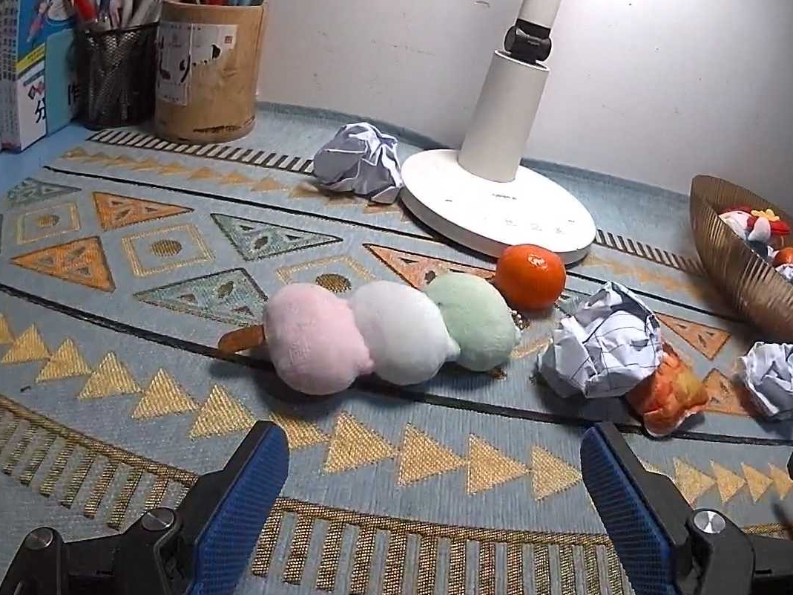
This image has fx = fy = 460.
<question>Figure out whether the patterned mat at (65, 405) or the tangerine at (530, 275) is nearer the camera.</question>
<answer>That's the patterned mat.</answer>
<question>How far away does the white desk lamp at (499, 197) sit from the point where this was shot?</question>
<answer>Somewhere near 13.2 inches.</answer>
<question>Teleop here, how wide is the tangerine at (530, 275) so I can set the jaws?</question>
<answer>I'd say 1.6 inches.</answer>
<question>What's the distance between the ribbed brown bowl at (762, 286) and the orange plush at (670, 394)?</question>
<answer>approx 5.4 inches</answer>
<question>Which is more close to camera, the ribbed brown bowl at (762, 286) or the crumpled paper ball at (603, 351)?</question>
<answer>Should be the crumpled paper ball.</answer>
